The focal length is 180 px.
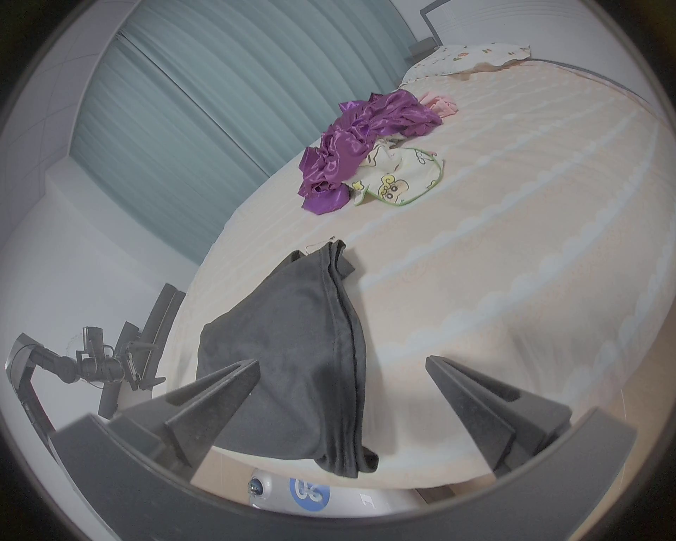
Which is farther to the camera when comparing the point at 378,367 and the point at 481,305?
the point at 378,367

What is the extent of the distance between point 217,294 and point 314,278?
0.41 metres

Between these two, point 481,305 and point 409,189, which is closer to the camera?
point 481,305

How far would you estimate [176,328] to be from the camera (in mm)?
579

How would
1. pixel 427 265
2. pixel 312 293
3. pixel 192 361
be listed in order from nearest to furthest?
pixel 427 265 → pixel 312 293 → pixel 192 361

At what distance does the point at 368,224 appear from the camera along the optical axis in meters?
0.23

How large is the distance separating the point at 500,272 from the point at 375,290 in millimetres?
107

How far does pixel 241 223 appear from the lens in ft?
2.64

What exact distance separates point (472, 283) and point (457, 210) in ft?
0.28

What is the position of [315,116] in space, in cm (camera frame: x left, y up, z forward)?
(17.1, 122.0, 116.3)

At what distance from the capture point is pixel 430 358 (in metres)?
0.09

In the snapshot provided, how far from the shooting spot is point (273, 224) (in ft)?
1.52

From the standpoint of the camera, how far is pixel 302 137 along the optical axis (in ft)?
4.18

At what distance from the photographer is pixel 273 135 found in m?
1.24

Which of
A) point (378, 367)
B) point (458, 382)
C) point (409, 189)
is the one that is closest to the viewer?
point (458, 382)

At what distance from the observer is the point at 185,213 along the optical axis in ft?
5.22

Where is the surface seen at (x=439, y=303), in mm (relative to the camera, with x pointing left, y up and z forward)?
(-78, -25, 127)

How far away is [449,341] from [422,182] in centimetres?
19.9

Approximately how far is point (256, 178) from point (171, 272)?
1.60m

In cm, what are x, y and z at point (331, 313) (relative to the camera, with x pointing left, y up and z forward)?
(0.5, -3.8, 16.0)

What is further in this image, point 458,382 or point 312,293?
point 312,293

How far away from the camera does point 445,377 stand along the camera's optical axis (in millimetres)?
71

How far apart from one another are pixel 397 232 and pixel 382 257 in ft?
0.12
